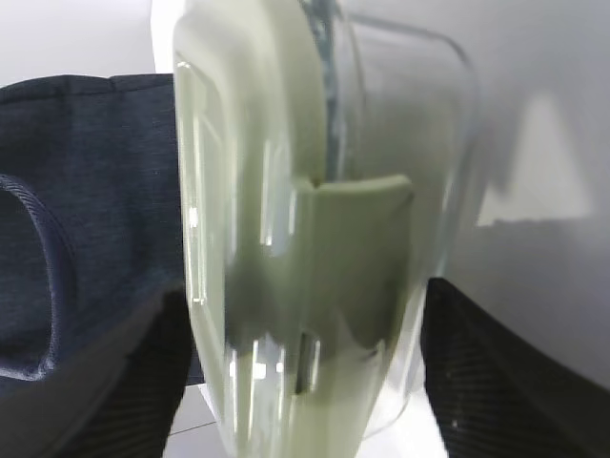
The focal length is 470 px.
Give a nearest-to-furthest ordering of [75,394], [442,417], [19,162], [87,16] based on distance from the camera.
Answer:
[75,394] < [442,417] < [19,162] < [87,16]

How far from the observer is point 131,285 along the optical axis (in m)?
0.317

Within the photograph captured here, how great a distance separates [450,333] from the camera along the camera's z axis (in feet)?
0.328

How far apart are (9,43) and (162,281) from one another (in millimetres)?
681

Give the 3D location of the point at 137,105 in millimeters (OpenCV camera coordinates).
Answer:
(-121, -76, 337)

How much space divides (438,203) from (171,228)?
23.0 cm

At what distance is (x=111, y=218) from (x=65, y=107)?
87 millimetres

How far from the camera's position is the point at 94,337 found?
313 mm

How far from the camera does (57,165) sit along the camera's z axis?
31.8 cm

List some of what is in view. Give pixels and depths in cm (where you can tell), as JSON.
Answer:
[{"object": "bag", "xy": [87, 172], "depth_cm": 31.9}, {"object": "lunch box", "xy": [287, 239]}]

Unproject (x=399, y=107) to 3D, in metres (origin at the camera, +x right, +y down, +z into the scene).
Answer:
(0.028, -0.031, 0.141)

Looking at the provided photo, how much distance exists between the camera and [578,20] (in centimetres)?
8.7

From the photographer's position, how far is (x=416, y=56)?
0.133m

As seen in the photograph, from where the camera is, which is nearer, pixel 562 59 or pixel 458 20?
pixel 562 59

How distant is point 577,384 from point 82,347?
309 mm

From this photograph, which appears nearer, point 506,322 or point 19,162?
point 506,322

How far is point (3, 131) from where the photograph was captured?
1.008ft

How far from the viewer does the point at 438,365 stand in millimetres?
108
